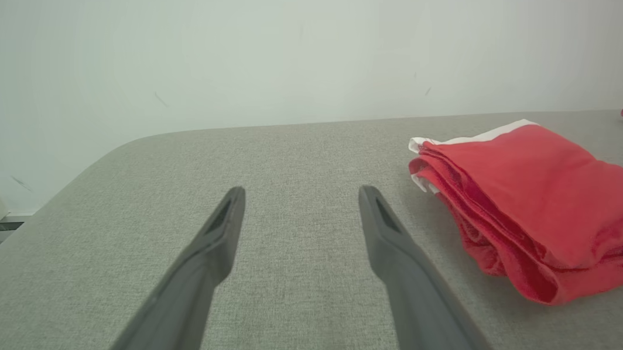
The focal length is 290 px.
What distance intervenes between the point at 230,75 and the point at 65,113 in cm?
41.0

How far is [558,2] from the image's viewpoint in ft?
1.840

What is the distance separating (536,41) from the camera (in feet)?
1.956

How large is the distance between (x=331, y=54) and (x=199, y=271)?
0.596 meters

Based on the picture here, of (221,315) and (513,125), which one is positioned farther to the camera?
(513,125)

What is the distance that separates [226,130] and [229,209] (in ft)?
1.362

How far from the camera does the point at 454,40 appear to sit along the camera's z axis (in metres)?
0.591

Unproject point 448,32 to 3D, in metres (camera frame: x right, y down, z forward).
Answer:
(0.276, -0.288, 0.583)

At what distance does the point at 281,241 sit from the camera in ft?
0.779

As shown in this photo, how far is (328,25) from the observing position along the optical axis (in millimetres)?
568

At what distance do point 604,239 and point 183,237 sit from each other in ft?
1.046

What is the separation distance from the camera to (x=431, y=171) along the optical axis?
230mm

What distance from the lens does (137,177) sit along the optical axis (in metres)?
0.352

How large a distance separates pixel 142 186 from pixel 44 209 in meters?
0.135

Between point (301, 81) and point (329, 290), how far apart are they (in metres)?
0.506

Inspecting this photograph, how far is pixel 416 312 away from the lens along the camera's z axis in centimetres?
6.4

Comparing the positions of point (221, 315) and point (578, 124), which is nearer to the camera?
point (221, 315)

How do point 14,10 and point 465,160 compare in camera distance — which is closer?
point 465,160

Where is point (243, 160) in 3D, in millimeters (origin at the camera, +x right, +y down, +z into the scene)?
(-86, -19, 361)

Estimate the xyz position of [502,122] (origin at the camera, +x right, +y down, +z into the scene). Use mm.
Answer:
(290, -81, 438)

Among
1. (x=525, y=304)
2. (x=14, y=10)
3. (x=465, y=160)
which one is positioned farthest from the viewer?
(x=14, y=10)

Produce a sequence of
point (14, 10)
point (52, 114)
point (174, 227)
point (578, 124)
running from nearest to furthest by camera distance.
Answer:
point (174, 227) < point (578, 124) < point (14, 10) < point (52, 114)

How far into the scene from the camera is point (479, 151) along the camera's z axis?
9.91 inches
